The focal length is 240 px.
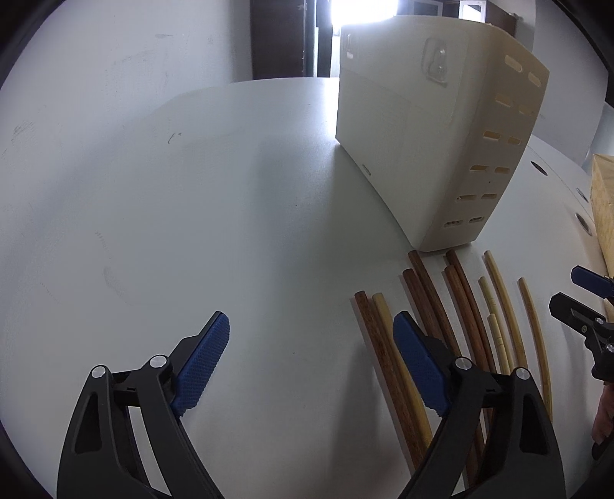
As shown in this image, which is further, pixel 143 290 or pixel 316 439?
pixel 143 290

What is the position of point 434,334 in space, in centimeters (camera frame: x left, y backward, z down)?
(-7.5, -12.3, 4.9)

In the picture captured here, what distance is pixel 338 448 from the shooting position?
0.283ft

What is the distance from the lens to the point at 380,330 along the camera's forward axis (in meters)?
0.128

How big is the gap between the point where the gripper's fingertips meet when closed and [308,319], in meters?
0.004

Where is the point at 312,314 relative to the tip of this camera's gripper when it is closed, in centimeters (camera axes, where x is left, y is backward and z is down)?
(-0.1, -0.4, 0.1)

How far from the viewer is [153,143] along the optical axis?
0.977 ft

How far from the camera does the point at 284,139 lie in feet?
0.902

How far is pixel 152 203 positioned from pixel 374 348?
0.234 metres

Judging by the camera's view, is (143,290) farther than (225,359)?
Yes

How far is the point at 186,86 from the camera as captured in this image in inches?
28.02

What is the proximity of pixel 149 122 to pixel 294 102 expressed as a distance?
1.136 feet

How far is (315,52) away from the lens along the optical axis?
205.8 centimetres

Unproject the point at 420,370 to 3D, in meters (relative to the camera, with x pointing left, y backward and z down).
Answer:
(-0.044, -0.079, 0.047)

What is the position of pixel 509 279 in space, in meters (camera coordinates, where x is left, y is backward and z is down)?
(-0.173, -0.150, 0.023)

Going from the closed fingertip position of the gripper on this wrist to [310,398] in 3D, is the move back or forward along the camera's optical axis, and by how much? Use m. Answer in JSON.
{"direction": "back", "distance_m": 0.026}

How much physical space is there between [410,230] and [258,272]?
0.366 feet

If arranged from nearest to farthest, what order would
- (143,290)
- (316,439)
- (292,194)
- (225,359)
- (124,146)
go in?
(316,439) < (225,359) < (143,290) < (292,194) < (124,146)

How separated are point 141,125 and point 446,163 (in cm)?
61.1

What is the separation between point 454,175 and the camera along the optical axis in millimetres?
105

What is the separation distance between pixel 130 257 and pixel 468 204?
10.03 inches

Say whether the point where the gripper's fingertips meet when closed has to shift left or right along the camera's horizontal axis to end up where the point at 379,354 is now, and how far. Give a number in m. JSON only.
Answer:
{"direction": "right", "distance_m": 0.038}

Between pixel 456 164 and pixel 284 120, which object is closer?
pixel 456 164

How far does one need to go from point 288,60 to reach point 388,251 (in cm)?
209.6

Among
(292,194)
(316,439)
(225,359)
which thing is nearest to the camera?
(316,439)

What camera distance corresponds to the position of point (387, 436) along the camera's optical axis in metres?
0.089

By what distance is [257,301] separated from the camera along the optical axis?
0.139 metres
